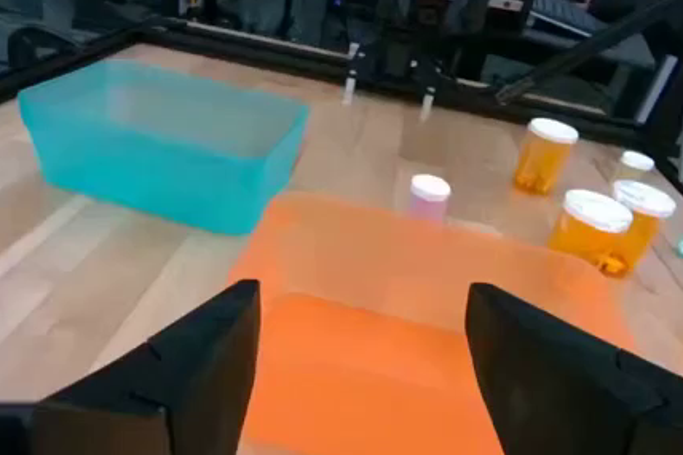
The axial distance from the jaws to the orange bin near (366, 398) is 3 inches.
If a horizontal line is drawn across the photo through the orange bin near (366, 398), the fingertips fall above it.
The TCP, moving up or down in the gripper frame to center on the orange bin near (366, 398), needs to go 3 inches down.
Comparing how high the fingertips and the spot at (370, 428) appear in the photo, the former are higher.
